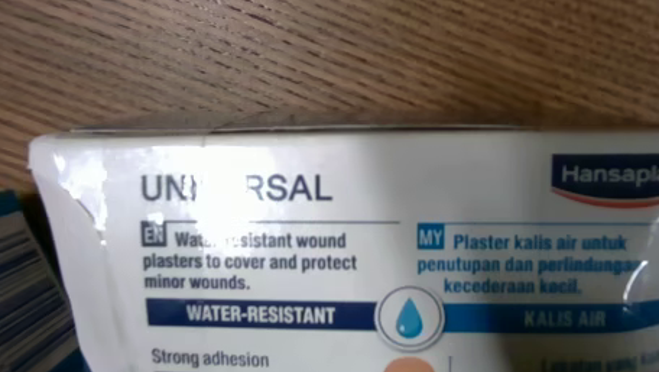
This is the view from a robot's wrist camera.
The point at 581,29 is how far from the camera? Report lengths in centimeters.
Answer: 8.4 cm
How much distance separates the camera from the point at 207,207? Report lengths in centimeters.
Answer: 5.9 cm
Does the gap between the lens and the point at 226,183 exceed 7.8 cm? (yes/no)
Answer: no
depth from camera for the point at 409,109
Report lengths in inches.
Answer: 3.6 in
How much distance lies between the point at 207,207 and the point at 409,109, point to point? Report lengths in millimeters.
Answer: 49 mm
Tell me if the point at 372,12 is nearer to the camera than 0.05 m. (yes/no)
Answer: no
